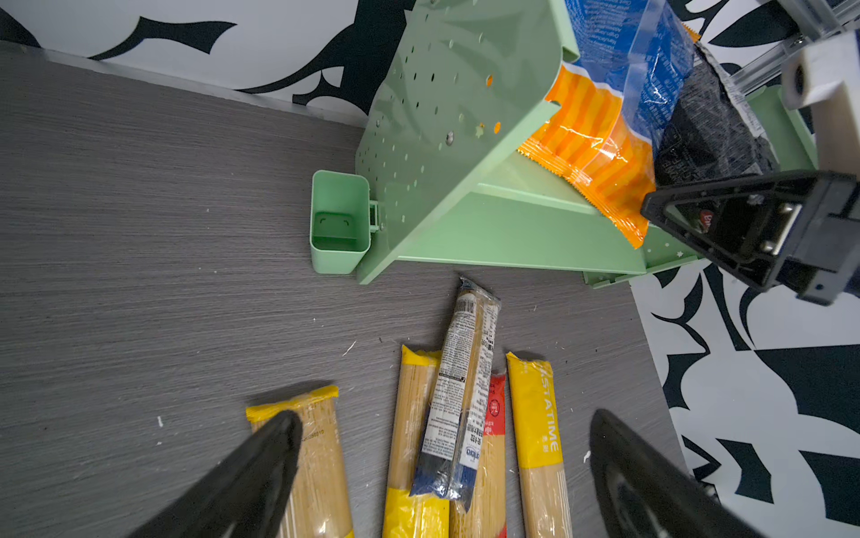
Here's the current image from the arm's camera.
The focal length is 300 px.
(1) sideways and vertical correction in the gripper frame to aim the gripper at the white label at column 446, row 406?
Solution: Right by 10 mm, then down by 240 mm
